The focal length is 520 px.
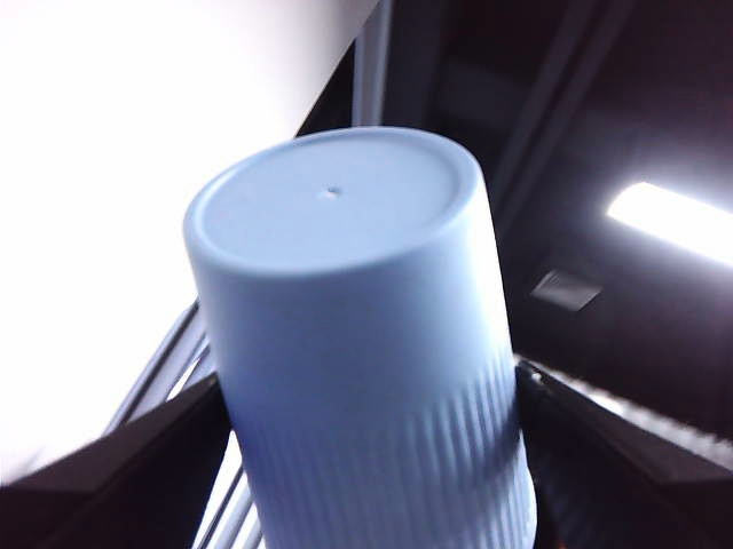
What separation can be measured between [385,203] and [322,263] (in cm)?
1.9

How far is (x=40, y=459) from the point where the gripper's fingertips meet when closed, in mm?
1168

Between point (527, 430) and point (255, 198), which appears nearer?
point (255, 198)

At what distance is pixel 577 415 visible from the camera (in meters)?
0.10

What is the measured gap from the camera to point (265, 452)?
10.1 centimetres

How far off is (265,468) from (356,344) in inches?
1.44

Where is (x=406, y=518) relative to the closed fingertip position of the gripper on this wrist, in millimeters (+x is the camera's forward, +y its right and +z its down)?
(-34, 6, 19)

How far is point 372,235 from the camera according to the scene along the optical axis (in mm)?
87

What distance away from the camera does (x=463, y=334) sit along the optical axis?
0.09 metres

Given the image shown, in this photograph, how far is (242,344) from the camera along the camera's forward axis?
0.09 m

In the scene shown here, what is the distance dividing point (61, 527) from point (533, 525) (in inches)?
3.95

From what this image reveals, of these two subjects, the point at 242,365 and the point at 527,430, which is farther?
the point at 527,430

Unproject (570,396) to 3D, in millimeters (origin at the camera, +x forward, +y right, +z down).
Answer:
(109, 41, 25)

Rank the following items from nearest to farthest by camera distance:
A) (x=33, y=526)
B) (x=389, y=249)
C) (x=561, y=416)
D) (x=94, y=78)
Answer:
(x=33, y=526)
(x=389, y=249)
(x=561, y=416)
(x=94, y=78)

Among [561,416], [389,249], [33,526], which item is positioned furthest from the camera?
[561,416]

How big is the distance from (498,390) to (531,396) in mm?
17

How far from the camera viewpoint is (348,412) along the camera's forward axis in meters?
0.09

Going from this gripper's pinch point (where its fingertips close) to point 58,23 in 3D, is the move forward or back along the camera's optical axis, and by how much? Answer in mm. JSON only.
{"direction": "forward", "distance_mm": 629}

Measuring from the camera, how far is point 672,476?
3.10 inches

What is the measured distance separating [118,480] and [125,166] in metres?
1.04

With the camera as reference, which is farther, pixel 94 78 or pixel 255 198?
pixel 94 78

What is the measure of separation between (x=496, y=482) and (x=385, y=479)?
2.6 cm

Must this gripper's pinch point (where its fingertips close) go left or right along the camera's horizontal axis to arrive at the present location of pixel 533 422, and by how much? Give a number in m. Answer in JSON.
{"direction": "right", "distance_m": 0.036}

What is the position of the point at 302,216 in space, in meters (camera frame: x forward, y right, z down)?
(0.093, -0.013, -0.011)

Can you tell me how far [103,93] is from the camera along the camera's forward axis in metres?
0.89

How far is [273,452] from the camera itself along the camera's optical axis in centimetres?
9.9

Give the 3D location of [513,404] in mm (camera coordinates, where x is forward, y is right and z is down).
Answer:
(112, 30, 28)
